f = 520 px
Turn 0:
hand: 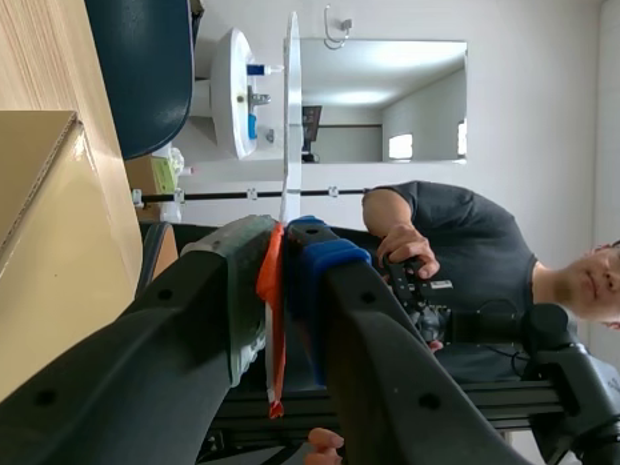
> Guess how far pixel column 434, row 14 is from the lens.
247 cm
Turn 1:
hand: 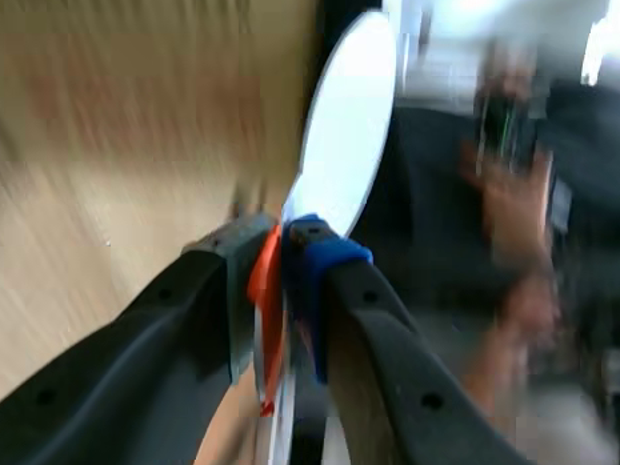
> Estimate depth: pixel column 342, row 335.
9 cm
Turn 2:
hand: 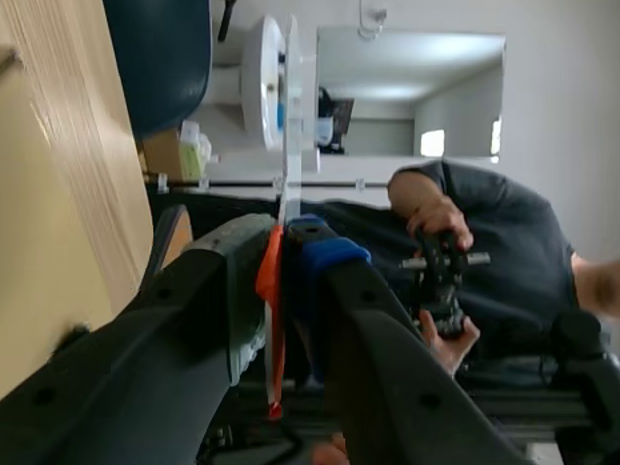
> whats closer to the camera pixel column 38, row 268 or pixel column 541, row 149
pixel column 38, row 268
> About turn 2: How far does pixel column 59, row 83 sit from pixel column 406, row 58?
250 cm
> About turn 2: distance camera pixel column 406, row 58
264 cm
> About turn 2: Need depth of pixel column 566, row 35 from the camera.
237 cm
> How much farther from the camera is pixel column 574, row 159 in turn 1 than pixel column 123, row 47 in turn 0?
35 cm
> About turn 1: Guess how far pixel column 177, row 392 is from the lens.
8 cm
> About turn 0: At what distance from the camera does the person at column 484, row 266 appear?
108 cm
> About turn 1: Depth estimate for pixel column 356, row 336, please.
8 cm
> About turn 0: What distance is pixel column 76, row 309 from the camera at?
17 cm
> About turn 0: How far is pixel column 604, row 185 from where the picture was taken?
249 cm
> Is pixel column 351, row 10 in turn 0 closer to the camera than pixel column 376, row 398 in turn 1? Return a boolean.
false
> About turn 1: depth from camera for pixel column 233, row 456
47 cm
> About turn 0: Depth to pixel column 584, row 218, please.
259 cm
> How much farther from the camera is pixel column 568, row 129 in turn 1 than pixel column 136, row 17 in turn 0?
37 cm
